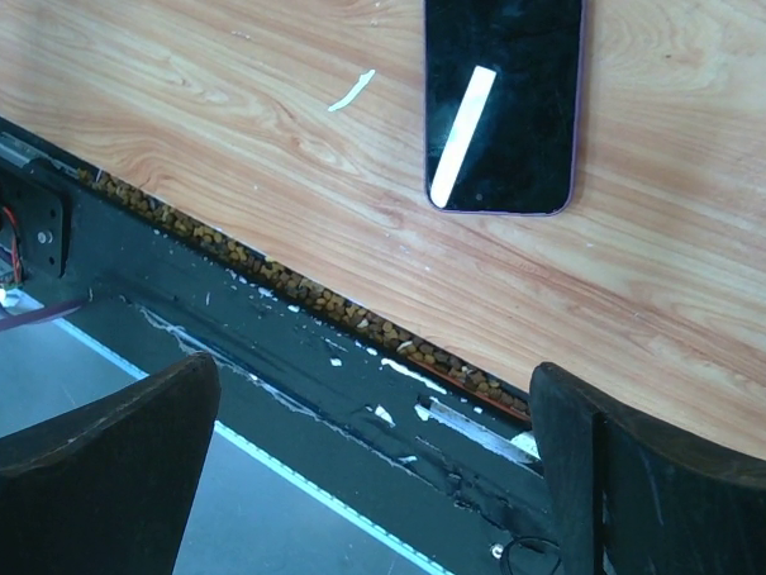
Question: left or right for the dark phone at (500, 43)
Answer: Right.

